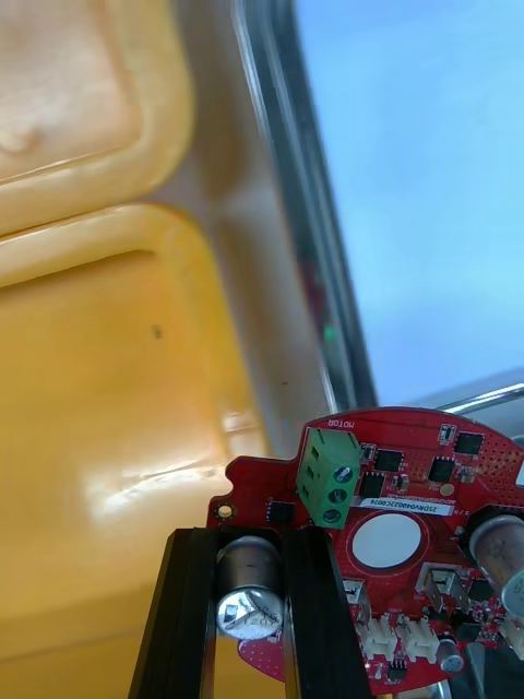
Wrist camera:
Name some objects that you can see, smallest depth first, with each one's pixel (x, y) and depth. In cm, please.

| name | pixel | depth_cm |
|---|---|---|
| yellow plastic tray | [96, 110] | 18.1 |
| yellow plastic tray | [127, 399] | 23.6 |

